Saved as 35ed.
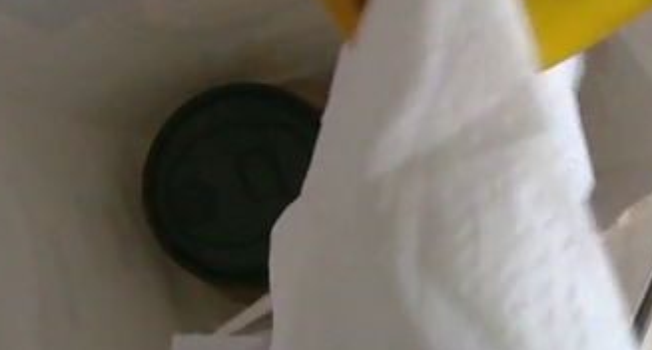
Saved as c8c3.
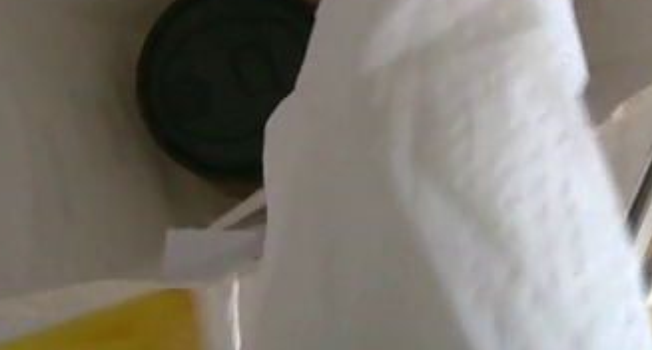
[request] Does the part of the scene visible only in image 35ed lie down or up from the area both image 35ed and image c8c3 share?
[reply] Up.
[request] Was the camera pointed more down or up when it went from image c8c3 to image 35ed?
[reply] Up.
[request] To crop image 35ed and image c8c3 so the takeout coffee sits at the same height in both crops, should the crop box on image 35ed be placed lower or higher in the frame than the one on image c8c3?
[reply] Lower.
